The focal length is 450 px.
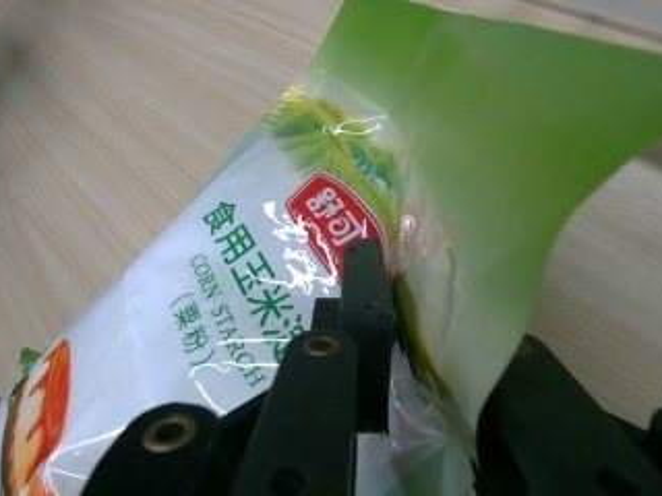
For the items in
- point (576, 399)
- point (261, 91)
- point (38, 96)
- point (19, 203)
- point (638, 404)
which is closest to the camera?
point (576, 399)

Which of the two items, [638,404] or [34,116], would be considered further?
[34,116]

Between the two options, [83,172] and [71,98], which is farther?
[71,98]

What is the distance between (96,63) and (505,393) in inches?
11.56

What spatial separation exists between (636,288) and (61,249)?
253mm

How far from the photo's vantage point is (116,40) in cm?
26.3

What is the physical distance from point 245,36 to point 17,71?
0.21 meters

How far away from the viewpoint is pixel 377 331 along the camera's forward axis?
0.08 m

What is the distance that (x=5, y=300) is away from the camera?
25.2cm

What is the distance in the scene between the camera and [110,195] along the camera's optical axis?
229mm

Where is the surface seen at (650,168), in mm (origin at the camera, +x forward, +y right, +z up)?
(115, 85, 21)

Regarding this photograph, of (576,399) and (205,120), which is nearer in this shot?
(576,399)

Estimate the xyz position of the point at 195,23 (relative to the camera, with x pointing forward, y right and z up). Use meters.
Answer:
(0.229, -0.068, 0.114)

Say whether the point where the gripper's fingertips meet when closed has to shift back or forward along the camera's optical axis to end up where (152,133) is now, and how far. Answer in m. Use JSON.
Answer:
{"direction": "forward", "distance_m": 0.113}

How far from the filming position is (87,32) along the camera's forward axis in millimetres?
283

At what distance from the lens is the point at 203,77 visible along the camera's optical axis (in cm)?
21.5

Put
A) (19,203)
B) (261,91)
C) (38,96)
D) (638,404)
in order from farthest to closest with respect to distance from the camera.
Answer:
(38,96), (19,203), (261,91), (638,404)

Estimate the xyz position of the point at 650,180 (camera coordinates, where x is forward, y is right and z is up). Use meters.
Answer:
(0.114, 0.084, 0.018)

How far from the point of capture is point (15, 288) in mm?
250

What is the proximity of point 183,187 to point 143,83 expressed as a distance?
0.249ft

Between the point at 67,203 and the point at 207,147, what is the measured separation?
100mm

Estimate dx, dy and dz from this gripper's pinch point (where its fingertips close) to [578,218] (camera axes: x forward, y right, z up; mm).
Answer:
(9, 54, 15)

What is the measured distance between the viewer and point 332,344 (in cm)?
7.1

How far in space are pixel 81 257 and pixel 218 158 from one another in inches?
3.62

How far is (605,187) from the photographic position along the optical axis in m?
0.12

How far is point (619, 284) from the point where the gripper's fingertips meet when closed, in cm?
6.1

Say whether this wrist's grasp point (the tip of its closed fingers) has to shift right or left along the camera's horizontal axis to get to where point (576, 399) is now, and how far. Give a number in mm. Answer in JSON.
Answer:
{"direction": "right", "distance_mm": 19}
